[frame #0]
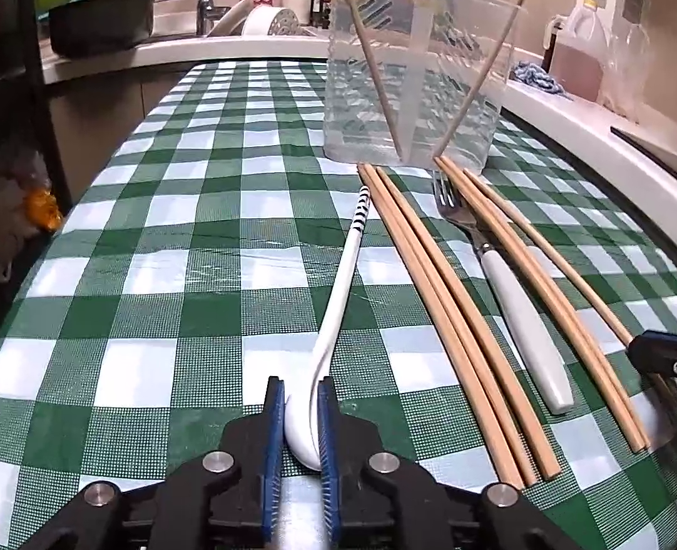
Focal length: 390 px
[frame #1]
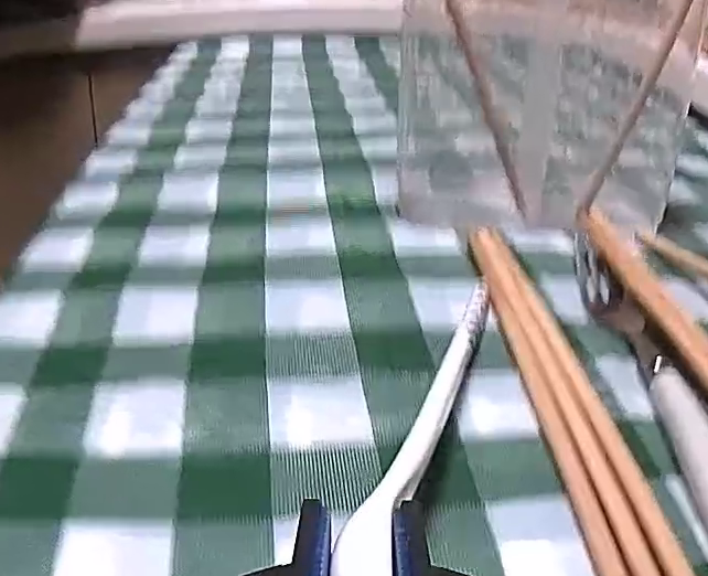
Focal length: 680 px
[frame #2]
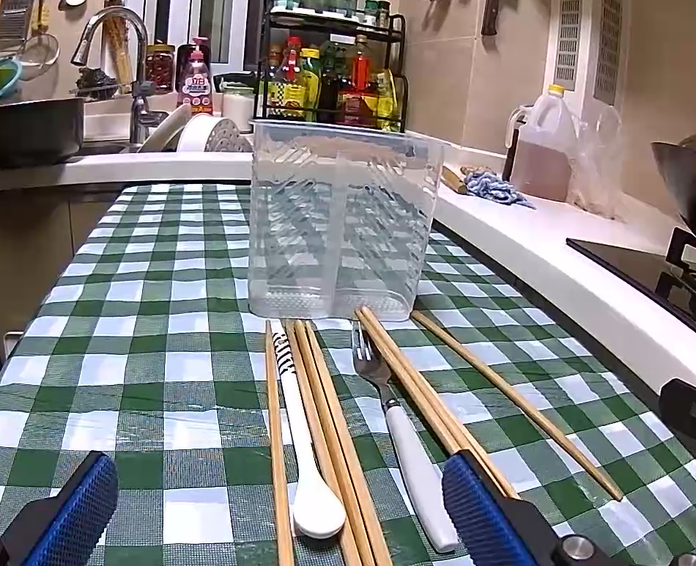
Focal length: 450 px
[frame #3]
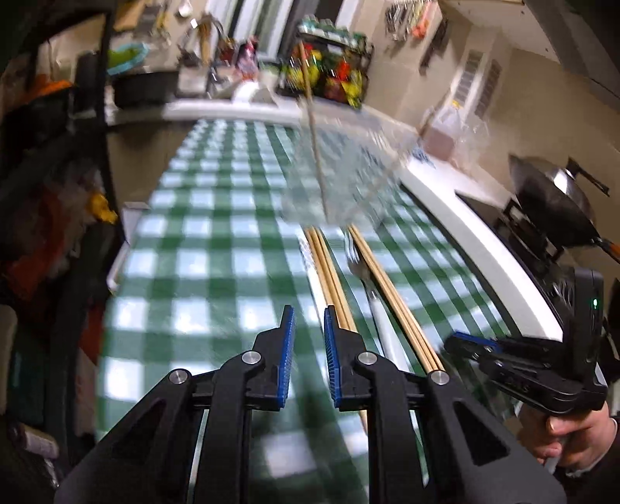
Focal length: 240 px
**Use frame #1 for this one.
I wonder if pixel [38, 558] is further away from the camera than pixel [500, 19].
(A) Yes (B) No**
B

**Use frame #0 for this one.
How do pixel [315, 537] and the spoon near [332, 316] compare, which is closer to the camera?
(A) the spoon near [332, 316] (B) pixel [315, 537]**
B

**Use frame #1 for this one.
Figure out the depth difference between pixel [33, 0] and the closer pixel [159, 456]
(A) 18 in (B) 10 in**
A

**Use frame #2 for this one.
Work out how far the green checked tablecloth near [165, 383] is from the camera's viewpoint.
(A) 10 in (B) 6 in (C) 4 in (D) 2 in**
A

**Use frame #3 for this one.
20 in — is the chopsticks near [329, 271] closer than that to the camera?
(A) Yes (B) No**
A

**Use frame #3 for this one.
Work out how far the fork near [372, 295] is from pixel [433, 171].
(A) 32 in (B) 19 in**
B

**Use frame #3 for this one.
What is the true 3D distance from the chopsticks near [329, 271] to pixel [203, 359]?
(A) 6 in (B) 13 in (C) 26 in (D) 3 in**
A

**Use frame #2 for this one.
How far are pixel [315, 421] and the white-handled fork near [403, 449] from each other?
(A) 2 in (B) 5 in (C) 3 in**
A

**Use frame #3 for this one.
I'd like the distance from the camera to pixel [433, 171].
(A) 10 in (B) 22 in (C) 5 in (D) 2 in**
B

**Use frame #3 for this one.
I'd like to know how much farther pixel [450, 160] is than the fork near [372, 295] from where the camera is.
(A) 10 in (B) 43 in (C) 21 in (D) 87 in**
C

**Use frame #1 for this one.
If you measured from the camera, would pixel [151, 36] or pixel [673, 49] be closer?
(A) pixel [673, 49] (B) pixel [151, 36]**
A

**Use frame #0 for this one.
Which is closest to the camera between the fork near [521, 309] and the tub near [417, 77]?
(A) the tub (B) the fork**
B

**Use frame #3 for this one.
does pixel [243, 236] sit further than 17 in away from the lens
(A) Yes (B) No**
B

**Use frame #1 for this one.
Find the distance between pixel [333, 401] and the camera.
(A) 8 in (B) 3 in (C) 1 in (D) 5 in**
A

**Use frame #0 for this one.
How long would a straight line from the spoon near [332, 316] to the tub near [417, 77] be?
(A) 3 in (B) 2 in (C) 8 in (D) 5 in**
C

